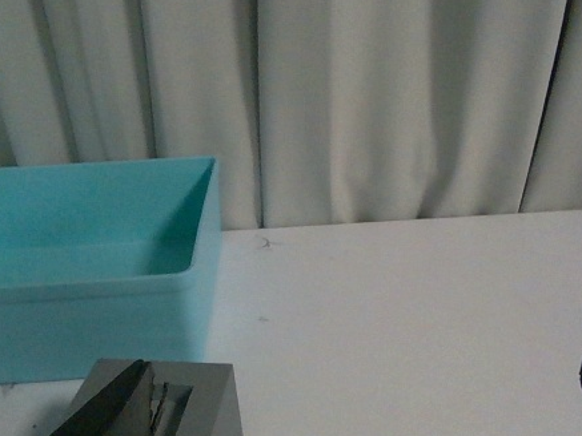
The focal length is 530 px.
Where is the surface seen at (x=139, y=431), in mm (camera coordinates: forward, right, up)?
(91, -26, -37)

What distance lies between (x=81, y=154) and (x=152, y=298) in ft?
0.886

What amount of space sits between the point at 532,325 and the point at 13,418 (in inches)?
17.23

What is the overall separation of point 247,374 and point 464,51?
39.0 cm

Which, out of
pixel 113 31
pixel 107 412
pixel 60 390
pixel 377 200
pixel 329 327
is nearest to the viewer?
pixel 107 412

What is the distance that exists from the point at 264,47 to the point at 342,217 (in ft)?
0.725

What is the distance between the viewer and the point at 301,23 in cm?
51.8

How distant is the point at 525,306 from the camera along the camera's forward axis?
48.9 centimetres

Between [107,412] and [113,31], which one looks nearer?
[107,412]

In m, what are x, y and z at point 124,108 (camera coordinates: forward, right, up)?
(0.561, -0.173, 0.114)

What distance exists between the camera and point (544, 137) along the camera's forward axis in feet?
1.990

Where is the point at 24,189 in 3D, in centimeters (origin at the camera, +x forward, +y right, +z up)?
(58.9, -29.2, 3.1)

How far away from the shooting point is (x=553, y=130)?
0.597 metres

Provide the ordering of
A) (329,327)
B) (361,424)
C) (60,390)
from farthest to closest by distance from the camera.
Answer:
(329,327) > (60,390) > (361,424)

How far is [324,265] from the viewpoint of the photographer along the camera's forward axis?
56.6cm

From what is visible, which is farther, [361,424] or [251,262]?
[251,262]

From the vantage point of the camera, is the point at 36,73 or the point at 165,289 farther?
the point at 36,73

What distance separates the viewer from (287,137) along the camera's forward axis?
581 mm

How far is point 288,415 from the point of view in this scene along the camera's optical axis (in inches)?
15.33

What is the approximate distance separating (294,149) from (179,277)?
0.256 meters

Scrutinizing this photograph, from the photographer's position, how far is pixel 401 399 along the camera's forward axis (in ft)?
1.302

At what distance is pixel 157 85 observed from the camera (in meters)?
0.549

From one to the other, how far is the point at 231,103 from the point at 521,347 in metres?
0.374
